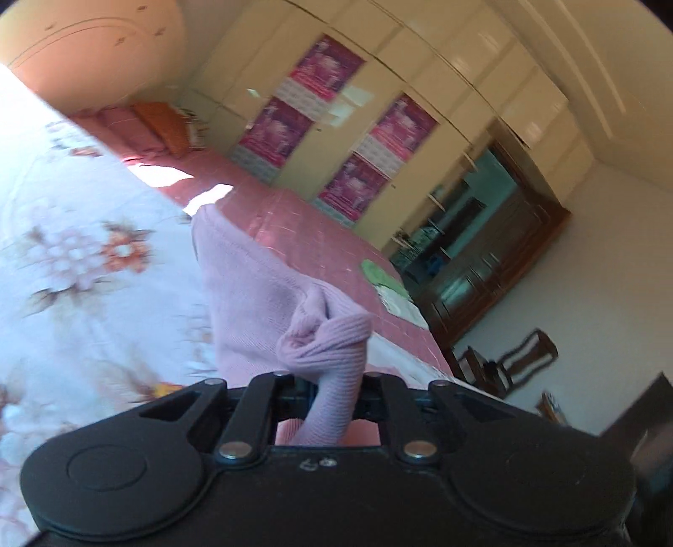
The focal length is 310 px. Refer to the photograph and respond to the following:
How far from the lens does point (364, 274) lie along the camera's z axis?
152.8 centimetres

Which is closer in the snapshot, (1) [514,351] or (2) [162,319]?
(2) [162,319]

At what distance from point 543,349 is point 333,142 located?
7.854ft

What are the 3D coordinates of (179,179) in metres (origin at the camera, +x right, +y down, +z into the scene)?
(-0.616, -0.445, 1.144)

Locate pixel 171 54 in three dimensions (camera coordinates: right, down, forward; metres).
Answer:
(-0.851, -1.257, 1.197)

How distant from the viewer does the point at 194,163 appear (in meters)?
1.395

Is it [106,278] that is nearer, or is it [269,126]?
[106,278]

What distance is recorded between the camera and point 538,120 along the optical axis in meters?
2.089

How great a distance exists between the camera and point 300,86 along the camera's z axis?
76.82 inches

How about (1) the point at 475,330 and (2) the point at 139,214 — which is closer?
(2) the point at 139,214

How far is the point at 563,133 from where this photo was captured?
2148mm

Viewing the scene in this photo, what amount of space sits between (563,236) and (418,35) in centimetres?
225.0

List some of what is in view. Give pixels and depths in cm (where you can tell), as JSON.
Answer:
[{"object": "pink knit garment", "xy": [253, 286]}, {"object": "pink quilted bedcover", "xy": [303, 227]}, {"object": "dark cabinet", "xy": [484, 261], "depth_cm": 312.7}, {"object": "floral bedspread", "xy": [76, 253], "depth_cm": 21.5}]

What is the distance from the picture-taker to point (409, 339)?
1253 millimetres

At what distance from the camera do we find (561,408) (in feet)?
5.721

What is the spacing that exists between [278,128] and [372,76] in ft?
2.678

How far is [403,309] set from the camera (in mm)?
1461

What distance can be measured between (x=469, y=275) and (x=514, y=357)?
3.773 feet
